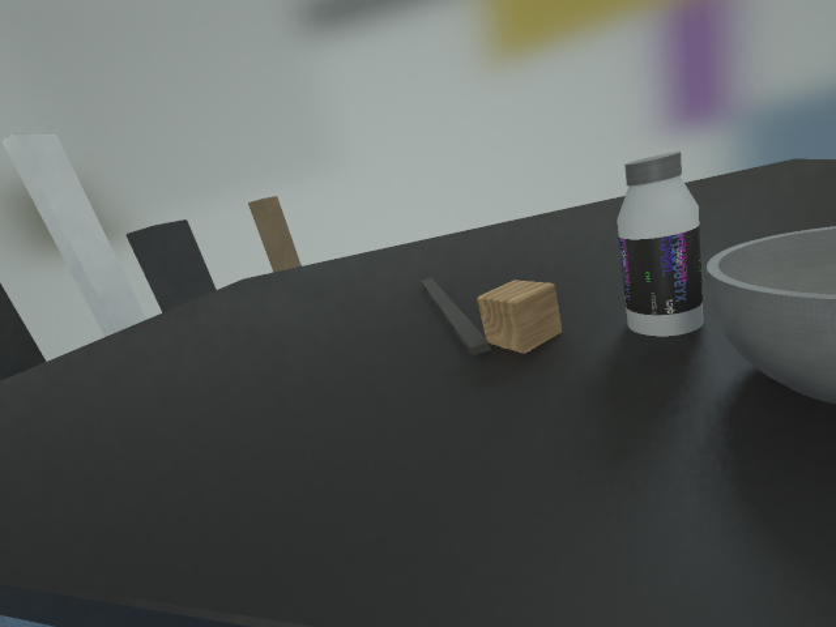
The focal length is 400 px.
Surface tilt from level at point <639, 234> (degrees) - 90°
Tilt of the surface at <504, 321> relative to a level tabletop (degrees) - 90°
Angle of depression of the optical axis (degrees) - 17°
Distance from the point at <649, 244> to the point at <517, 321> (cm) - 9.3 centimeters
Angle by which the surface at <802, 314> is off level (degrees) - 88°
